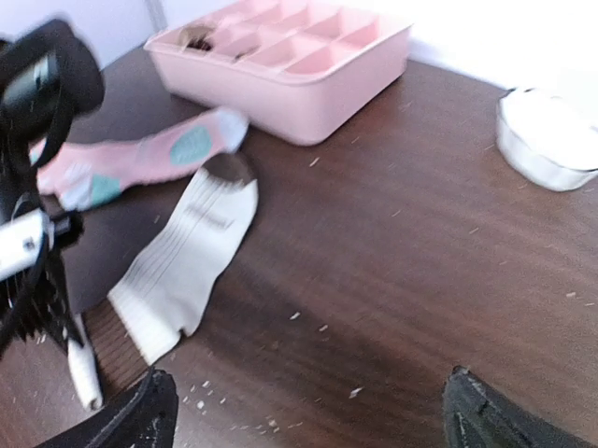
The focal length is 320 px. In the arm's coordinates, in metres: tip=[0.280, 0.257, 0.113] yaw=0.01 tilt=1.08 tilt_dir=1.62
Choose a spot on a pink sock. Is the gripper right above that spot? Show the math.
Pink sock: pixel (86, 176)
Where the gripper would land: (322, 411)
Gap right in the picture: about -0.271 m
Gap up in the picture: about 0.226 m
Picture right, in the arm's axes = (cos(yaw), sin(yaw)) = (cos(0.01), sin(0.01)) = (1.000, 0.010)
Picture up, in the arm's axes = (-sin(yaw), cos(yaw)) = (-0.010, 1.000)
Move = gap right * picture right + gap up * picture up = -0.271 * (1.000, 0.010) + 0.226 * (-0.010, 1.000) = (-0.273, 0.223) m
New position = tip + move = (0.280, 0.257) + (-0.273, 0.223) = (0.007, 0.480) m
Length of the move = sqrt((-0.273)^2 + 0.223^2) = 0.353 m
Lined up (within 0.02 m)? 0.353 >= 0.02, so no
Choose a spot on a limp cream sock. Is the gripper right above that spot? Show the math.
Limp cream sock: pixel (159, 302)
Where the gripper would land: (322, 411)
Gap right in the picture: about -0.122 m
Gap up in the picture: about 0.075 m
Picture right, in the arm's axes = (cos(yaw), sin(yaw)) = (cos(0.01), sin(0.01)) = (1.000, 0.010)
Picture up, in the arm's axes = (-sin(yaw), cos(yaw)) = (-0.010, 1.000)
Move = gap right * picture right + gap up * picture up = -0.122 * (1.000, 0.010) + 0.075 * (-0.010, 1.000) = (-0.123, 0.074) m
New position = tip + move = (0.280, 0.257) + (-0.123, 0.074) = (0.157, 0.331) m
Length of the move = sqrt((-0.123)^2 + 0.074^2) = 0.144 m
Lined up (within 0.02 m)? 0.144 >= 0.02, so no
